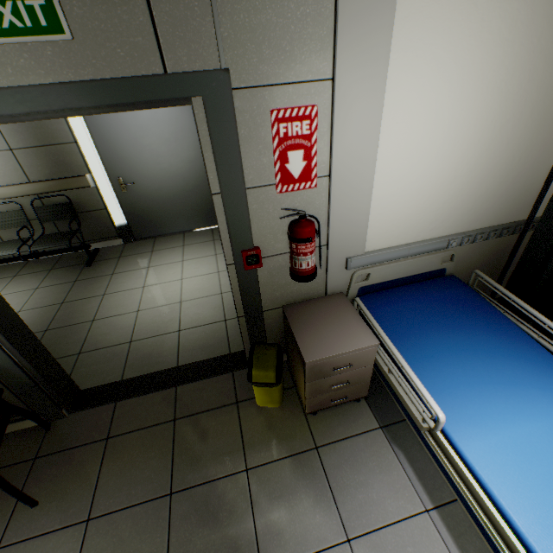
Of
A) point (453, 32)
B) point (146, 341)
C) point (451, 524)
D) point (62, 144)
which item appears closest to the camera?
point (453, 32)

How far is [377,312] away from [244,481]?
1.48m

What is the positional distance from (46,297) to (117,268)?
0.92 meters

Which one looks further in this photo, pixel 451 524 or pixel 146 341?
pixel 146 341

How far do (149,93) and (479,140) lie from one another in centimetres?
201

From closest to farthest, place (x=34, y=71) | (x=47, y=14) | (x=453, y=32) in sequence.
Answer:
(x=47, y=14)
(x=34, y=71)
(x=453, y=32)

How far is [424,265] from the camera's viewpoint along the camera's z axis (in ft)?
7.54

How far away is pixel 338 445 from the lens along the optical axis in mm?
1957

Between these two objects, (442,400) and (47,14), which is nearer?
(47,14)

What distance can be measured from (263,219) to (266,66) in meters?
0.78

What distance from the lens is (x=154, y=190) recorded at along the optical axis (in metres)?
4.46

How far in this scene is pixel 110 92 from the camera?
1226mm

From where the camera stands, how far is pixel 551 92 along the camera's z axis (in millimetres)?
1769

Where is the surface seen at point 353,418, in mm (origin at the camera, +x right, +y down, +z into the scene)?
(587, 1079, 2100)

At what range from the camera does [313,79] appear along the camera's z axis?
141 centimetres

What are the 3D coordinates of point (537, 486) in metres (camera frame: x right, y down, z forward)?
(1.16, 0.94, 1.24)

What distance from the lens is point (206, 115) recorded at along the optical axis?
1.36 m

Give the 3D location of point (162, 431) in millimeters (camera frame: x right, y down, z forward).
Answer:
(-874, 1193, 2127)

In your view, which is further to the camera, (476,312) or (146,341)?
(146,341)

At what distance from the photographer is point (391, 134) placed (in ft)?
5.46

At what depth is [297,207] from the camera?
5.83ft

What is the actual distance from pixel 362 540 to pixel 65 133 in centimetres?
533

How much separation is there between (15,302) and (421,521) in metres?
4.84
